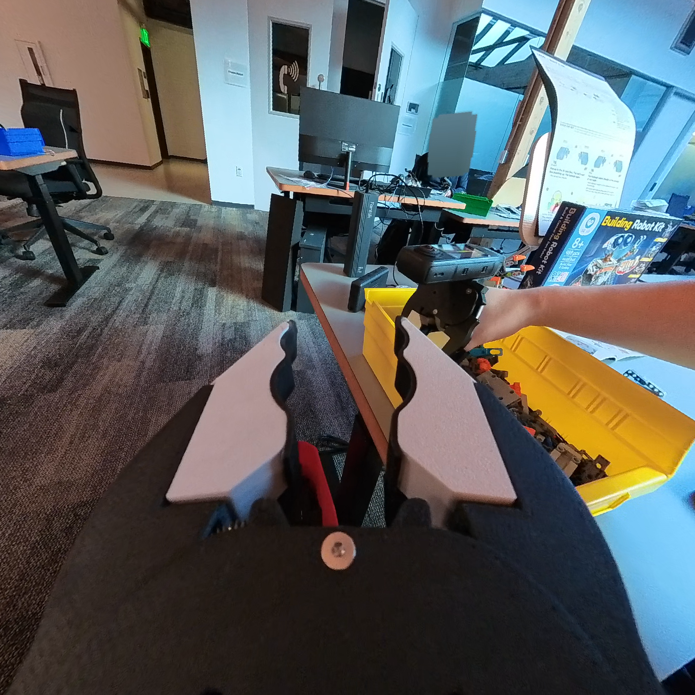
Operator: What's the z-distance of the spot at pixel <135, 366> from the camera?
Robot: Around 134 cm.
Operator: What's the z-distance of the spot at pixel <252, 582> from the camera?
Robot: Around 5 cm.
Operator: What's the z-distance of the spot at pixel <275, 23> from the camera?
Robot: Around 323 cm.
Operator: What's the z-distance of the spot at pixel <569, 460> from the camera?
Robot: Around 31 cm.
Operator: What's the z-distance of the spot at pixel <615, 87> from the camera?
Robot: Around 430 cm.
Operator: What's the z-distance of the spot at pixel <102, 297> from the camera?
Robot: Around 178 cm.
